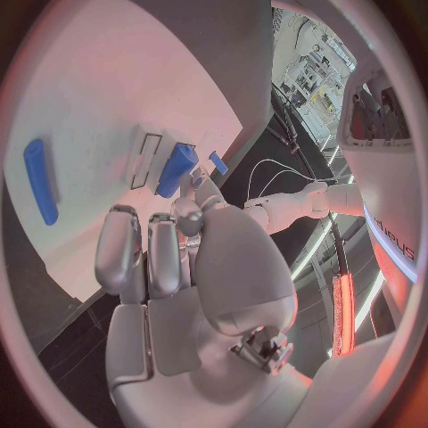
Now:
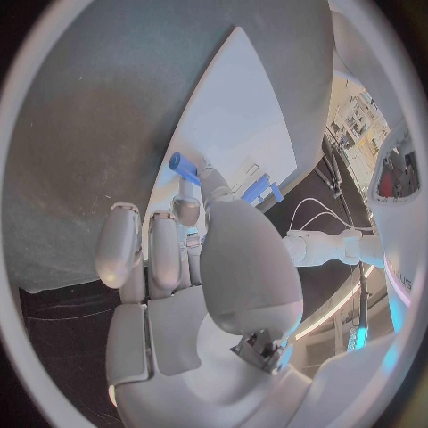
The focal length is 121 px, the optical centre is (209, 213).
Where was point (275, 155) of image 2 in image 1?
[195, 116]
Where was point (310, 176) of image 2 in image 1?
[263, 136]
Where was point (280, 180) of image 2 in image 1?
[223, 149]
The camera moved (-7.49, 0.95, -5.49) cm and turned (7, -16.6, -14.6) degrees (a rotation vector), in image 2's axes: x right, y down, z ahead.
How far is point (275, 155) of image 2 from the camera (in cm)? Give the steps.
In image 1: (195, 116)
Lens distortion: too large to triangulate
Estimated depth ≈ 19.4 cm
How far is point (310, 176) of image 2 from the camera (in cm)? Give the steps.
In image 1: (263, 136)
Lens distortion: too large to triangulate
Estimated depth ≈ 56.3 cm
